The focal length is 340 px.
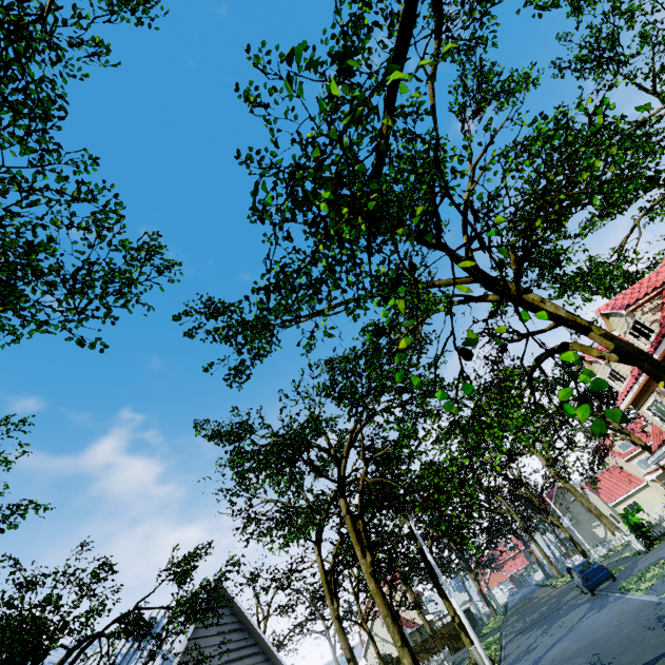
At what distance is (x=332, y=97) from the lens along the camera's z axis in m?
3.77

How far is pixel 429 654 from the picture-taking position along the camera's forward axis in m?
35.7

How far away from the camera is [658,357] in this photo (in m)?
15.8

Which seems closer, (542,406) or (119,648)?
(542,406)

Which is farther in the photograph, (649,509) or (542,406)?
(649,509)

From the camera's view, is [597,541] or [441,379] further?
[597,541]

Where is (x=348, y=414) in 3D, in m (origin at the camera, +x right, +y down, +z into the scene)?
(0.51, 2.72, 11.18)

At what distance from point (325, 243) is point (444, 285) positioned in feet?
28.8

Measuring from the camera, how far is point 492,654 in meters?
20.4

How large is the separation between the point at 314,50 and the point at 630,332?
20.2 m

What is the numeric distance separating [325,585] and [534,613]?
20230mm

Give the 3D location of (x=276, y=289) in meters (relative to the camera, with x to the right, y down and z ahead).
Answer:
(-1.09, -0.84, 6.53)

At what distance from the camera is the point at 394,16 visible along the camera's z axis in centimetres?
643

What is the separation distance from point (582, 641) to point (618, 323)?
14044mm

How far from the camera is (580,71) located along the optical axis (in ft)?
79.8

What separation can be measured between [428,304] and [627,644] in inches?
457

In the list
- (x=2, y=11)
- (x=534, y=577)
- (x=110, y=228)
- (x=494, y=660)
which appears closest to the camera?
(x=2, y=11)

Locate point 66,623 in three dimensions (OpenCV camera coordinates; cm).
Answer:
(-524, 573, 663)

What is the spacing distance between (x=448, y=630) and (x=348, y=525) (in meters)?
34.2

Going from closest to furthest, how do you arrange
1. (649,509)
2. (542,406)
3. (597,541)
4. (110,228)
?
(542,406)
(110,228)
(649,509)
(597,541)

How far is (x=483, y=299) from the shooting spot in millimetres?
12406

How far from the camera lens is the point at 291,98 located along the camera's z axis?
6519 mm

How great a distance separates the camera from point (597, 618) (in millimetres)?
14679
